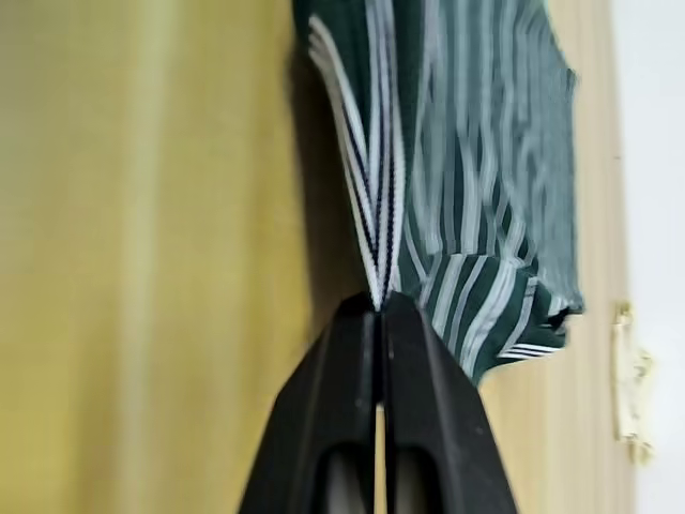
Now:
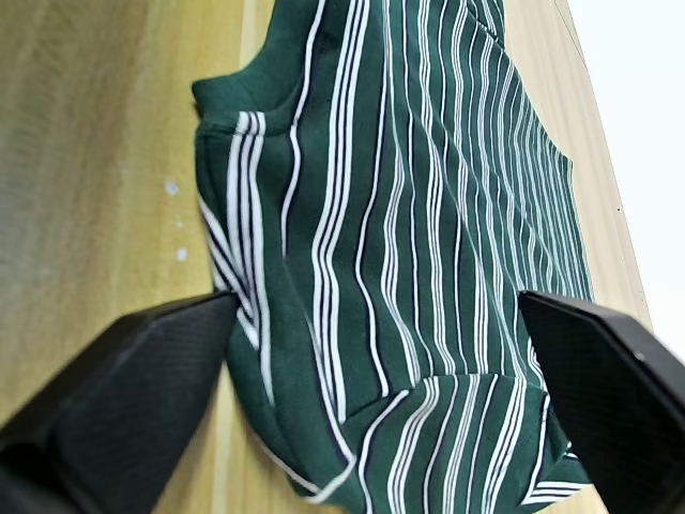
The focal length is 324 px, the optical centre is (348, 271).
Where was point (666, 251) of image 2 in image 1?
[651, 203]
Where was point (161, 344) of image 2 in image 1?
on the gripper
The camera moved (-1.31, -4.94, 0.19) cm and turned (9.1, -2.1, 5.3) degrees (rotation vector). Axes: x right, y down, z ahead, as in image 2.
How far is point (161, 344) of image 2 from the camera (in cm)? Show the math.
Same point in image 1: it moves with the camera, so can't triangulate
Estimated depth ~ 6.1 cm
